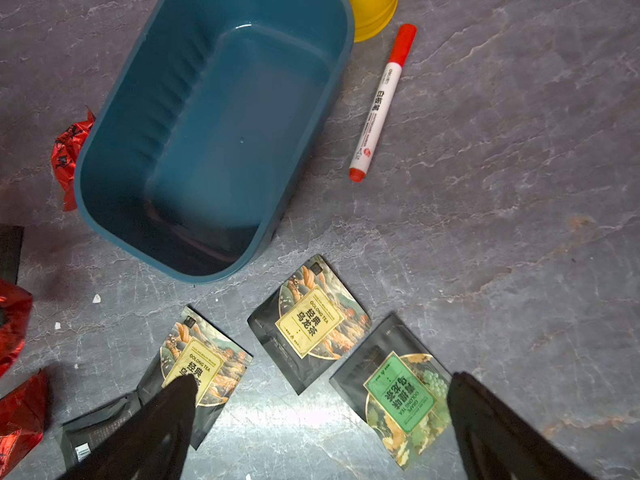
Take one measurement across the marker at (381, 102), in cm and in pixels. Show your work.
Actual size ≈ 14.6 cm
Endpoints: (354, 181), (409, 24)
Apparent size = √((409 − 354)² + (181 − 24)²) = 166 px
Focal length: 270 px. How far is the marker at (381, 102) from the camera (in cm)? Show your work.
Depth = focal length × actual size / apparent size = 270 × 14.6 / 166 = 23.7 cm
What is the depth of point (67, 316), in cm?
27.5
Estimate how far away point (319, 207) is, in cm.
25.9
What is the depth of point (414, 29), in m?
0.252
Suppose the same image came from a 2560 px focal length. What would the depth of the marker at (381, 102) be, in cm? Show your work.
Depth = focal length × actual size / apparent size = 2560 × 14.6 / 166 = 225.2 cm
